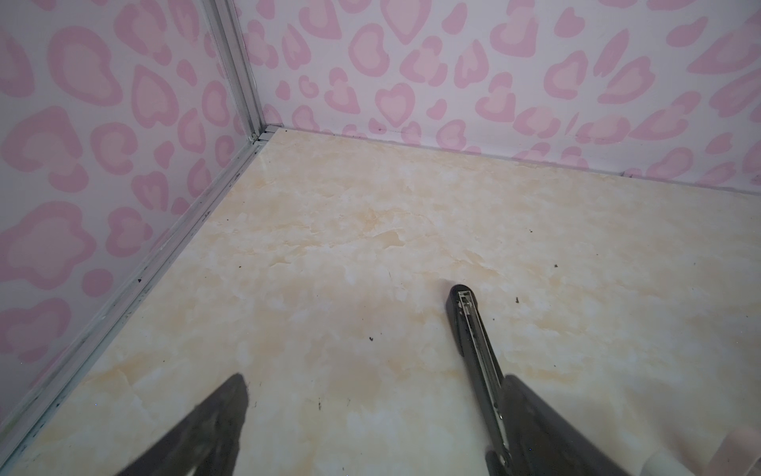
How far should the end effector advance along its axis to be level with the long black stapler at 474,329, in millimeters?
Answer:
The long black stapler at 474,329 is 135 mm ahead.
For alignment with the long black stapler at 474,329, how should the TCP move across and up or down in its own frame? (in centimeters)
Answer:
It's 10.6 cm right and 10.8 cm down in the gripper's frame.
